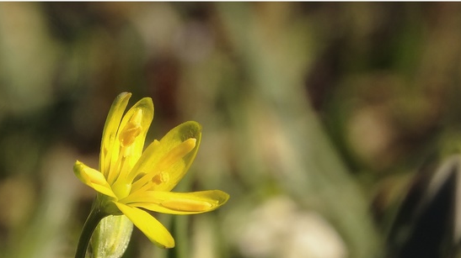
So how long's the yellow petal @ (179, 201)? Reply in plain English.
At its longest, the yellow petal @ (179, 201) measures roughly 15 mm.
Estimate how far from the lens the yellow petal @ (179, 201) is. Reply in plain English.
Relative to the camera, the yellow petal @ (179, 201) sits at a depth of 144 mm.
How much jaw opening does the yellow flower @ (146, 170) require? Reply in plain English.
The width across the yellow flower @ (146, 170) works out to 22 mm.
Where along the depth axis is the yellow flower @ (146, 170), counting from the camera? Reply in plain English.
The camera sees the yellow flower @ (146, 170) at a depth of 149 mm.
